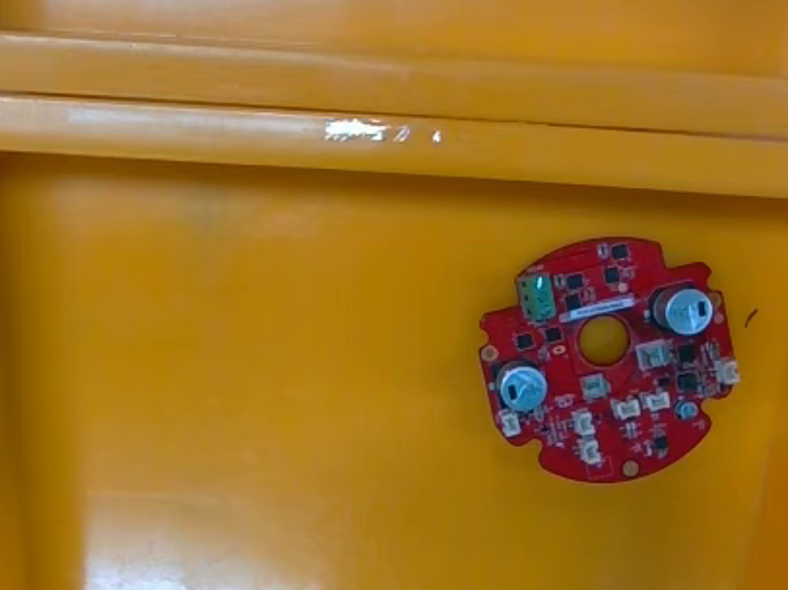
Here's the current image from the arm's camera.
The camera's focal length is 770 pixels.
Cropping away the half of the image with the part of the orange bin near column 229, row 158, which half would be kept, left or right? right
After flipping this image so top swaps with bottom, is the red circuit board near column 651, row 408 on the left or right? right
